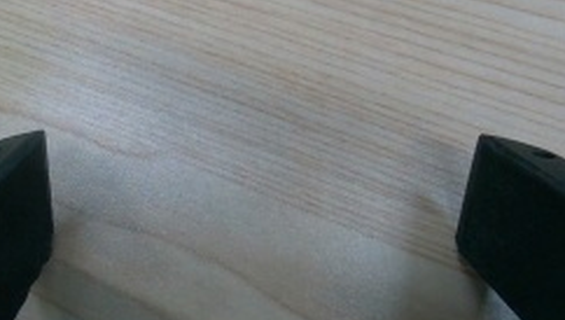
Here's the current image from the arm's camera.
**Question:** What distance separates the spot at pixel (264, 141) from the camera? (Unit: inches) Just the number.
**Answer:** 4.4

**Question:** Tell me which of the spot at pixel (5, 314) and the spot at pixel (232, 213) sits nearer to the lens.
**Answer:** spot at pixel (5, 314)

**Question:** Does the gap between the lens and the spot at pixel (26, 57) exceed 8.5 inches? Reply YES or NO.
**Answer:** NO

**Question:** Identify whichever of the spot at pixel (54, 61) and the spot at pixel (24, 283) lies farther from the camera.
**Answer:** spot at pixel (54, 61)

**Question:** Estimate the camera's range to the spot at pixel (253, 138). (Unit: inches) Just the number.
**Answer:** 4.4

